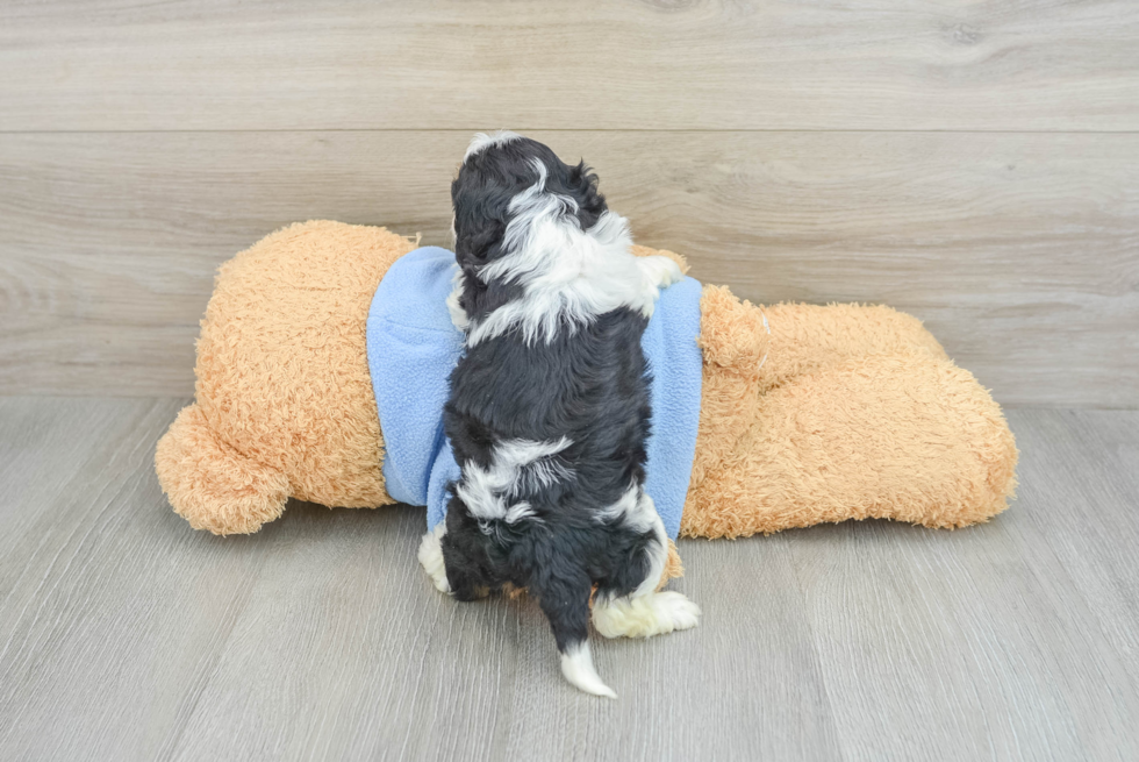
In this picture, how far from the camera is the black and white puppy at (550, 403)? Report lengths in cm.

Roughly 57.0 cm from the viewpoint.

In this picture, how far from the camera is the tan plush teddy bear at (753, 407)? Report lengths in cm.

Roughly 66.4 cm from the viewpoint.

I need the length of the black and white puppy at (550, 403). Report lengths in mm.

Maybe 288 mm.

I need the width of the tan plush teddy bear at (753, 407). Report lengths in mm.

194 mm or so.

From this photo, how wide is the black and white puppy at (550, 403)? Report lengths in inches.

I'd put it at 4.1 in.

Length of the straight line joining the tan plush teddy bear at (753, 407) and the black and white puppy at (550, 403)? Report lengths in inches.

Estimated: 6.0 in.

